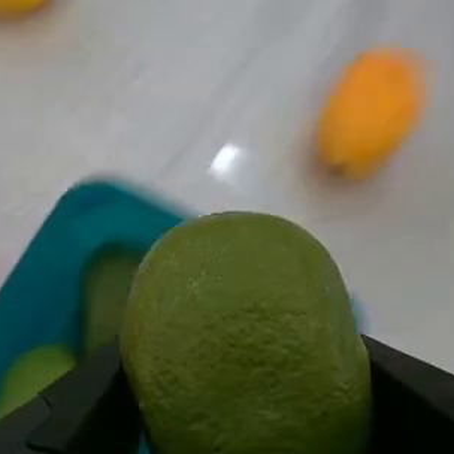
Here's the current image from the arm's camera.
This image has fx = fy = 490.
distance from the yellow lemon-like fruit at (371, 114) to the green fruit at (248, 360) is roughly 21 centimeters
